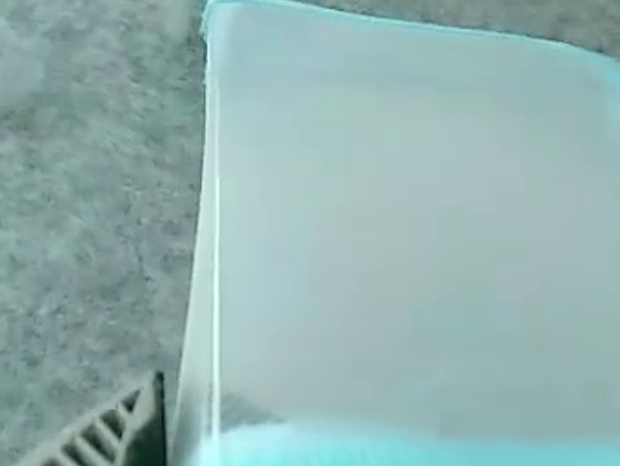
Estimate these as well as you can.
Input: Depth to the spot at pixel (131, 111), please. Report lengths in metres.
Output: Approximately 0.257 m.
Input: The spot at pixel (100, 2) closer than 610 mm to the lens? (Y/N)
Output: Y
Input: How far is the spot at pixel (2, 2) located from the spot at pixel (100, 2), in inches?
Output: The distance is about 1.2 in.
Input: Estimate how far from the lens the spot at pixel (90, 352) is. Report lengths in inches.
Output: Roughly 8.5 in.
